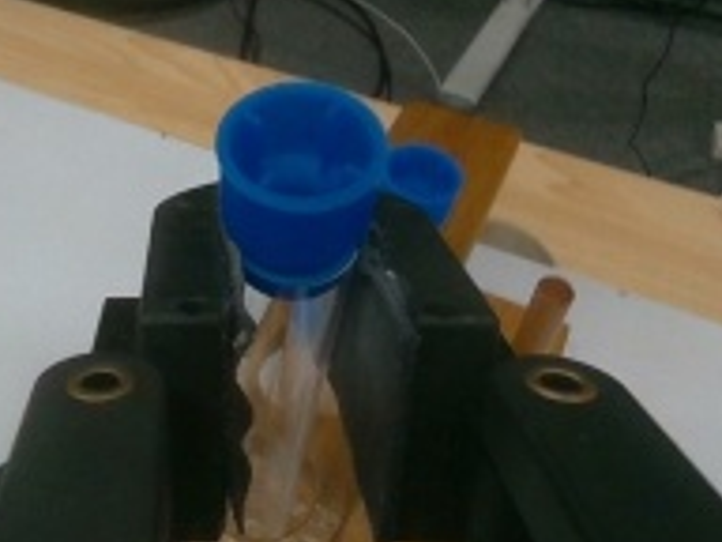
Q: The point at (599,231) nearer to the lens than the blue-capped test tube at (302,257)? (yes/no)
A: No.
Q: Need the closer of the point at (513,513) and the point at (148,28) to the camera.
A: The point at (513,513).
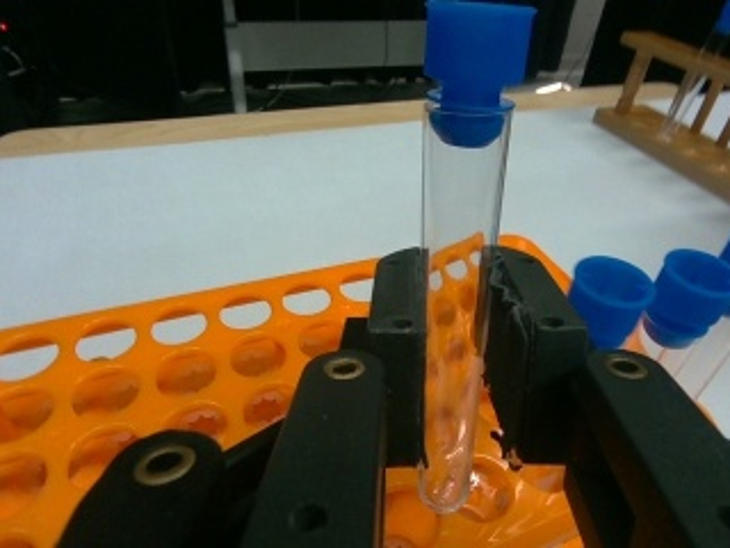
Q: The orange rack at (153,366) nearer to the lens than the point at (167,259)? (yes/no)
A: Yes.
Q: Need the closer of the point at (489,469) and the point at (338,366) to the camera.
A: The point at (338,366).
